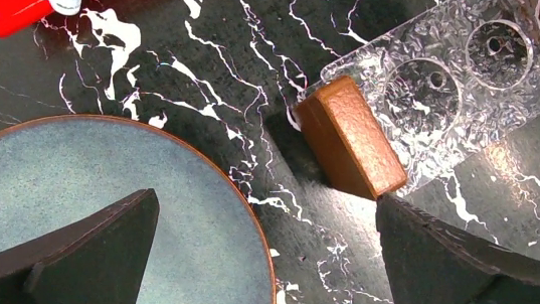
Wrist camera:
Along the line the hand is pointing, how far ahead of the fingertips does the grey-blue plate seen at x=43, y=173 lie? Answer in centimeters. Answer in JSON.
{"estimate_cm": 5.3}
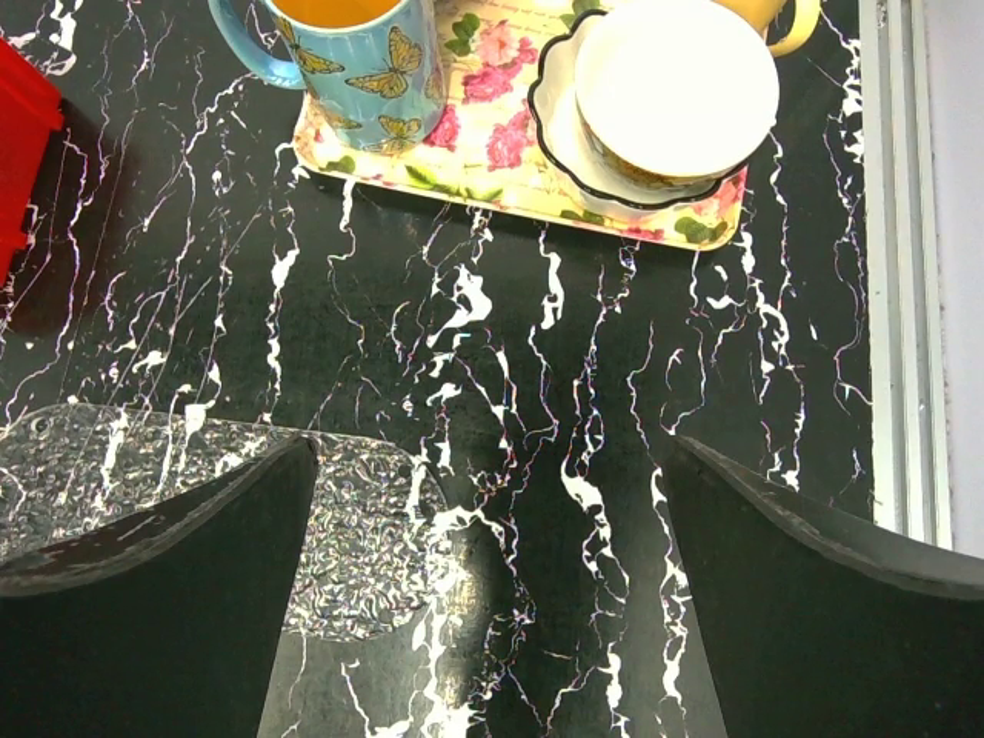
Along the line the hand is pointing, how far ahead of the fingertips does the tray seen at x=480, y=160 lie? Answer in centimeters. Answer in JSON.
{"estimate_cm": 29.2}
